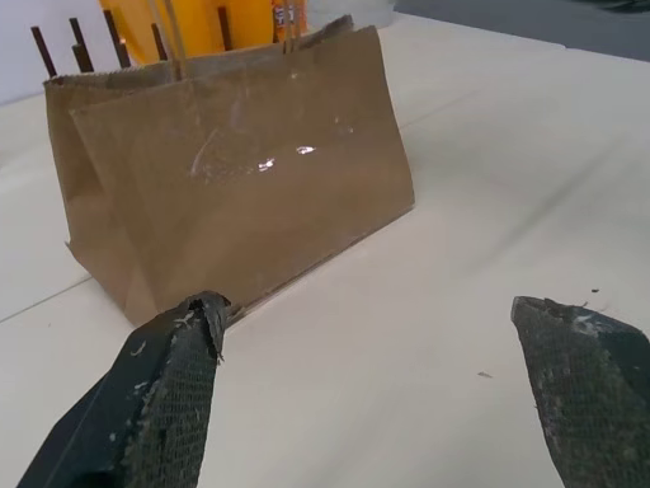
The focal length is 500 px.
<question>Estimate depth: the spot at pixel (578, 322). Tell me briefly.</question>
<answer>3.1 inches or so.</answer>
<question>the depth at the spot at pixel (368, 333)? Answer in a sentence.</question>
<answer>The depth is 10.9 inches.</answer>
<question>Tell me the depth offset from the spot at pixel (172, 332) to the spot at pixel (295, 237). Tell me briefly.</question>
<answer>By about 8.7 inches.</answer>
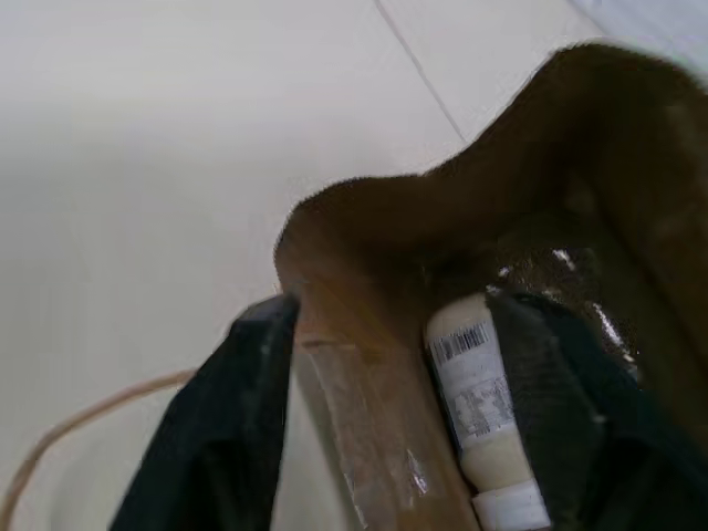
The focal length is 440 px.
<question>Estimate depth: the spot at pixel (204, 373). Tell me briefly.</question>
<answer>2.7 inches or so.</answer>
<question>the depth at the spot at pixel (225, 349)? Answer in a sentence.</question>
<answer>The depth is 2.8 inches.</answer>
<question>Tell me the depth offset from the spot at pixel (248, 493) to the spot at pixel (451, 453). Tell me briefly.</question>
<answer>By about 5.1 inches.</answer>
